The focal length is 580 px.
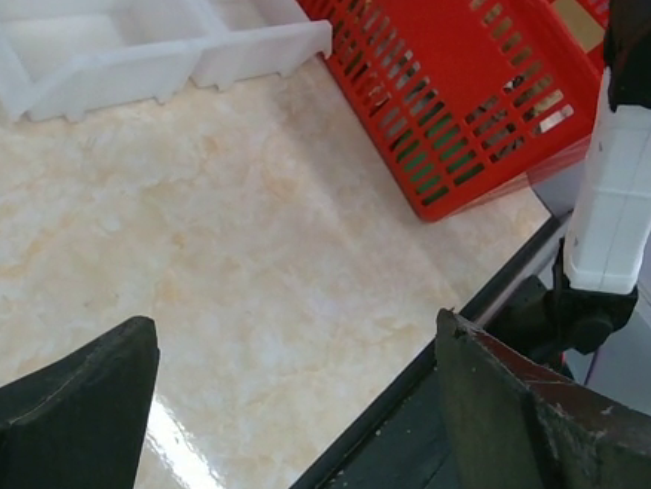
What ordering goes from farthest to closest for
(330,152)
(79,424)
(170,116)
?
(330,152) > (170,116) > (79,424)

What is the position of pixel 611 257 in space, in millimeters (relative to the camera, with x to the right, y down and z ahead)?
(234, 11, 489)

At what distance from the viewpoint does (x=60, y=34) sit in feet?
1.638

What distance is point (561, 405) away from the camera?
88mm

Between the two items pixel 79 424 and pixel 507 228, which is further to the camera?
pixel 507 228

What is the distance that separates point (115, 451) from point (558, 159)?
1.775 feet

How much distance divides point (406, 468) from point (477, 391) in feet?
1.359

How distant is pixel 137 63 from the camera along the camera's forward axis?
446 mm

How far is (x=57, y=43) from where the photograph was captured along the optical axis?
0.493 m

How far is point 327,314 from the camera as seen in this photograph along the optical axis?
1.728ft

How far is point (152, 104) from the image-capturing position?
524mm

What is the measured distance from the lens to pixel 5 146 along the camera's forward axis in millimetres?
427

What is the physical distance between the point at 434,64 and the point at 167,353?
0.372 metres

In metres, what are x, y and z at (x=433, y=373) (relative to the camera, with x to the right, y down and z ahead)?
(0.103, 0.124, 0.562)

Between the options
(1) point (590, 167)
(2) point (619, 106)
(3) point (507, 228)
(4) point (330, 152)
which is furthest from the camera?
(3) point (507, 228)

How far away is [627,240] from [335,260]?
248 millimetres

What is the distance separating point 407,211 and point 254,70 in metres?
0.225

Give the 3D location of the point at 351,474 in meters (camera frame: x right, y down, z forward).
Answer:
(0.020, 0.184, 0.462)

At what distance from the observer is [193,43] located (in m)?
0.477

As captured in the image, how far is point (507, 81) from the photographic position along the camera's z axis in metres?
0.526

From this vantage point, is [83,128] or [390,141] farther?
[390,141]

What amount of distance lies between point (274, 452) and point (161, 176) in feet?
0.811
